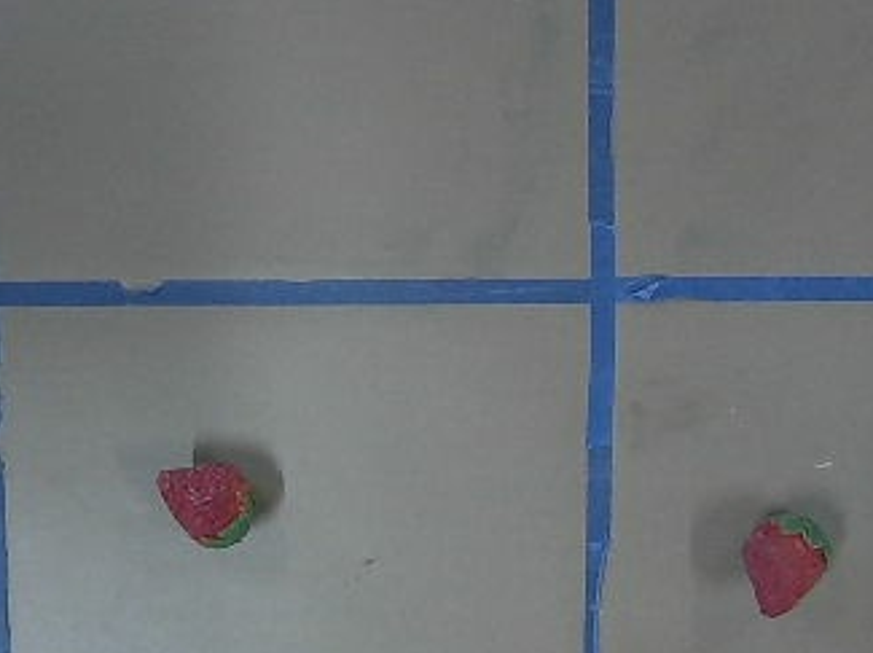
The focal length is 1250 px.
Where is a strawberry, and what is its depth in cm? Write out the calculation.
Position in the image: (210, 498)
Endpoints: (200, 467), (215, 546)
Apparent span = sqrt((215 - 200)^2 + (546 - 467)^2) = 80 px
True span ≈ 3.1 cm
Depth = focal length * true span / apparent span = 1250 * 3.1 / 80 = 48.4 cm
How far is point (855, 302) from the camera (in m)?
0.490
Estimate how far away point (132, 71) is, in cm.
48.4
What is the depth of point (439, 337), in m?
0.494
